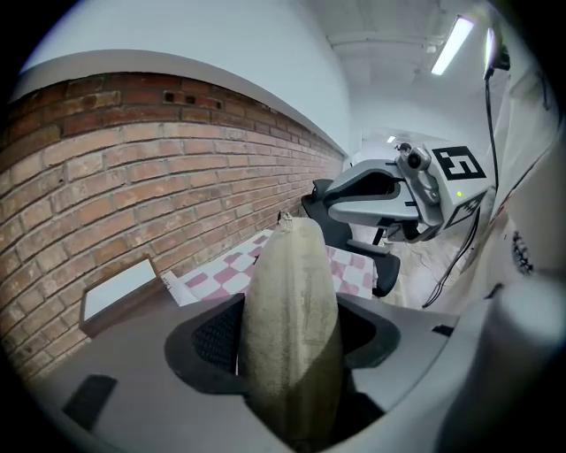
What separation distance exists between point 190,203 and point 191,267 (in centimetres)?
25.0

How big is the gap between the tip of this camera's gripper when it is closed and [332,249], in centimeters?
54.3

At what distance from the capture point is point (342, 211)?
0.135 metres

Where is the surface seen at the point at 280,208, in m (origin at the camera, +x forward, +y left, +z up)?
(0.920, 0.008, 0.148)

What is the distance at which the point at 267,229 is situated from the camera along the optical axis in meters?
0.806

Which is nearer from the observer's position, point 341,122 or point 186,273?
point 186,273

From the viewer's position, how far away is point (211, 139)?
41.1cm

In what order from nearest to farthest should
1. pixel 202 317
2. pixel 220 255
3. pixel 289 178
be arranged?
1. pixel 202 317
2. pixel 220 255
3. pixel 289 178

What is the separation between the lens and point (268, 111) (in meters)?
0.594

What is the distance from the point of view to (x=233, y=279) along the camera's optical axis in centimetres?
44.7

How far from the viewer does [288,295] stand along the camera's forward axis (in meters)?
0.084

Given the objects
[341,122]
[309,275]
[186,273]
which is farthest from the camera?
[341,122]

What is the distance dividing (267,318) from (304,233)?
0.072m

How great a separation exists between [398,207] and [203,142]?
22.40 inches

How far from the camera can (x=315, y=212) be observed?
3.228 feet

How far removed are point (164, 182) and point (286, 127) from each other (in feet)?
2.633

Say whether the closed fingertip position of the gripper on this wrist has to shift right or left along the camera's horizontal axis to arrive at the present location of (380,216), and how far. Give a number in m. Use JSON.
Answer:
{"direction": "right", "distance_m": 0.096}

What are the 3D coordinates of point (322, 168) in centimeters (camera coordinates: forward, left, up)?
(150.5, -49.1, 74.4)

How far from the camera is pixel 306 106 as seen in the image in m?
0.647

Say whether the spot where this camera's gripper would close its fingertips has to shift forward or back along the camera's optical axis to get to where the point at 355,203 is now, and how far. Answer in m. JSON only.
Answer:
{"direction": "forward", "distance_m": 0.023}

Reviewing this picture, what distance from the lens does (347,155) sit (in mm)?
2194

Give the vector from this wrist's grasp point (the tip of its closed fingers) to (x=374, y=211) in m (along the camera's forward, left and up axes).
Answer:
(0.013, -0.089, 0.072)

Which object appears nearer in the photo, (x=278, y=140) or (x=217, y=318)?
(x=217, y=318)

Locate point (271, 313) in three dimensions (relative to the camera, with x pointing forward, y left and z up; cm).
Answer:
(7.9, 0.7, -5.5)

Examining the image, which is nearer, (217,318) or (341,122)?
(217,318)

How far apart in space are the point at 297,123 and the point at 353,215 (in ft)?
3.516

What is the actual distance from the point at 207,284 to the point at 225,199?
1.130 ft
